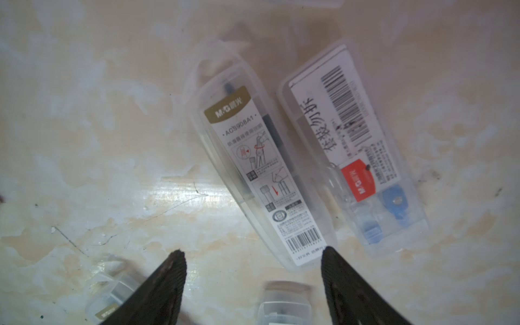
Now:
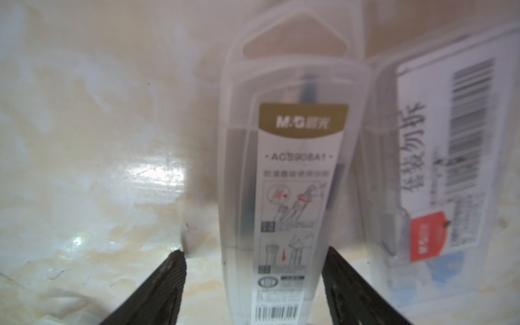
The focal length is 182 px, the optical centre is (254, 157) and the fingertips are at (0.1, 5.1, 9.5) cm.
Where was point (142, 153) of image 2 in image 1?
[167, 139]
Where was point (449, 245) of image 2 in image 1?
[378, 182]
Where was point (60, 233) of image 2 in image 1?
[112, 203]
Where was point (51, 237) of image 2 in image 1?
[106, 207]
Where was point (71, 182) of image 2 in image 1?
[123, 164]
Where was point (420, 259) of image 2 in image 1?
[364, 198]
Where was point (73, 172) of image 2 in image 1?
[125, 156]
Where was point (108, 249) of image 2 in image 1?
[143, 215]
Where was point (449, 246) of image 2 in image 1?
[379, 184]
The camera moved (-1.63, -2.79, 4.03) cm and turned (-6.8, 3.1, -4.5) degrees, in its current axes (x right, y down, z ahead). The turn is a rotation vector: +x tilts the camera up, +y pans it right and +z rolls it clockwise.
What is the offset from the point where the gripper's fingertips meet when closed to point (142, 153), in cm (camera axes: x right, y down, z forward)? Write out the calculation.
Same point in image 1: (167, 139)
Lens distortion: small
Corrected for the turn = (167, 139) rotated by (6.8, -3.1, 4.5) degrees = (155, 108)
Parallax in y = 108 - 153 = -45 px
Pixels from centre = 108 - 157 = -49 px
Depth = (focal length · move down - pixels from centre · move ahead) / parallax = (182 · (-2.79) - (-49) · 4.03) / (-45) = (-507.78 - (-197.47)) / (-45) = -310.31 / (-45) = 6.9 cm
Right of the camera = (x - centre x) · depth / focal length = (142 - 254) · 6.9 / 182 = -4.2 cm
Down from the camera = (y - centre y) · depth / focal length = (153 - 157) · 6.9 / 182 = -0.2 cm
Offset = (right, down, depth) - fingertips = (-4.2, -0.2, 6.9) - (0.1, 5.1, 9.5) = (-4.3, -5.3, -2.6) cm
Between the fingers? no
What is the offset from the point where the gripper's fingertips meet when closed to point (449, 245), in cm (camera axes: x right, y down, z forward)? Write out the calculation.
Same point in image 1: (378, 182)
Lens distortion: small
Corrected for the turn = (378, 182) rotated by (6.8, -3.1, 4.5) degrees = (361, 169)
Parallax in x = 361 - 449 = -88 px
Pixels from centre = 361 - 254 = 107 px
Depth = (focal length · move right - pixels from centre · move ahead) / parallax = (182 · (-1.63) - 107 · 4.03) / (-88) = (-296.66 - 431.21) / (-88) = -727.87 / (-88) = 8.3 cm
Right of the camera ≈ 8.9 cm
Down from the camera ≈ 3.7 cm
Offset = (right, down, depth) - fingertips = (8.9, 3.7, 8.3) - (0.1, 5.1, 9.5) = (8.8, -1.4, -1.2) cm
Between the fingers? no
